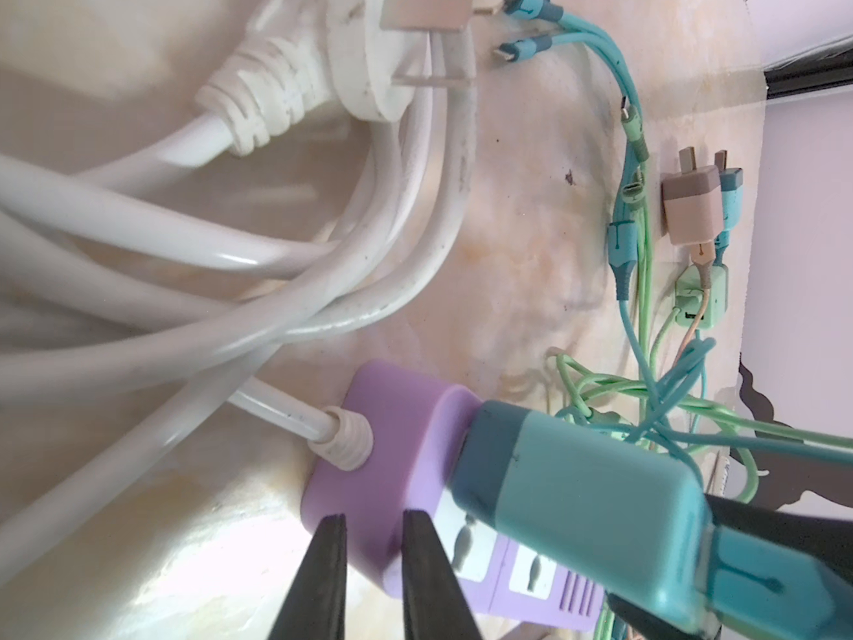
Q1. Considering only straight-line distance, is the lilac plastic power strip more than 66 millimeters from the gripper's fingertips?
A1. no

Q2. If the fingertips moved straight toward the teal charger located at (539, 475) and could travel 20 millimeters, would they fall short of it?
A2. yes

